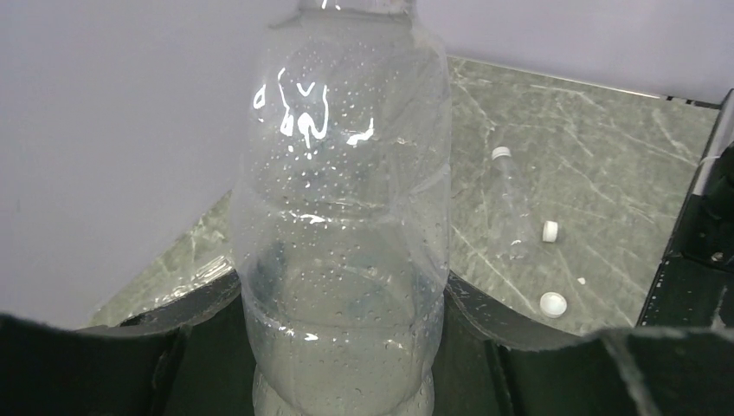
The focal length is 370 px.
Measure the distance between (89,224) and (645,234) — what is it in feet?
2.771

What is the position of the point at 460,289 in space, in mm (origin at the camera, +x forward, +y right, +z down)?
(101, 26, 21)

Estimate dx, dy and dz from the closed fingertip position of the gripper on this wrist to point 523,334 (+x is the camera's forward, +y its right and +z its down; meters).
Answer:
(-0.079, 0.036, 0.006)

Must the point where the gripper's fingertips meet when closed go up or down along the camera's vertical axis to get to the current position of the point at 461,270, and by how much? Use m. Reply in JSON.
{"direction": "down", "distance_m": 0.072}

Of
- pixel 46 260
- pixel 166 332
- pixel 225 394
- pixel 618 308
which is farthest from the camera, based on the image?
pixel 46 260

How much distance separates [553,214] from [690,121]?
0.315 m

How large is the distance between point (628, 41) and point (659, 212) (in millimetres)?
364

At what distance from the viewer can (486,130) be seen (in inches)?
28.46

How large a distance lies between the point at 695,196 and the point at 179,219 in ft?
2.784

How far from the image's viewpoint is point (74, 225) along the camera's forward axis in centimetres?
57.9

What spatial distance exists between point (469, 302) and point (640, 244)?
1.835 ft

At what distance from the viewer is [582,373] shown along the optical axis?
0.140 ft

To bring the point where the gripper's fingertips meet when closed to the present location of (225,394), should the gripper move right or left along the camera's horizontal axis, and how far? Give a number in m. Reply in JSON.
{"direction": "left", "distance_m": 0.027}

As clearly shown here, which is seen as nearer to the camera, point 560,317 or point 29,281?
point 560,317

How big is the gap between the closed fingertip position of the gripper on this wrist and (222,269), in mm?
518

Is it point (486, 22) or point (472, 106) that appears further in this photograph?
point (486, 22)

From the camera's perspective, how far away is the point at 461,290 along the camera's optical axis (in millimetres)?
100

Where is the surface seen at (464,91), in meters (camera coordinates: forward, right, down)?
(0.810, 0.214, -0.258)

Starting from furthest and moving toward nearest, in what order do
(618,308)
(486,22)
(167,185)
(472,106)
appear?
1. (486,22)
2. (472,106)
3. (167,185)
4. (618,308)

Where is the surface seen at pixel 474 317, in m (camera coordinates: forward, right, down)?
(0.083, 0.024, 0.024)

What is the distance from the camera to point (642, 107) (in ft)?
2.226

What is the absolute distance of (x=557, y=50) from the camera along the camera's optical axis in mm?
791

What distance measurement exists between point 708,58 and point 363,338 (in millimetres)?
877

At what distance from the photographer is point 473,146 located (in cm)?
70.2

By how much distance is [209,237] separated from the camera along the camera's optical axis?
69.8 cm

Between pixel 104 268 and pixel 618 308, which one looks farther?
pixel 104 268

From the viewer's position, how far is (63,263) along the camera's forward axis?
0.585 m
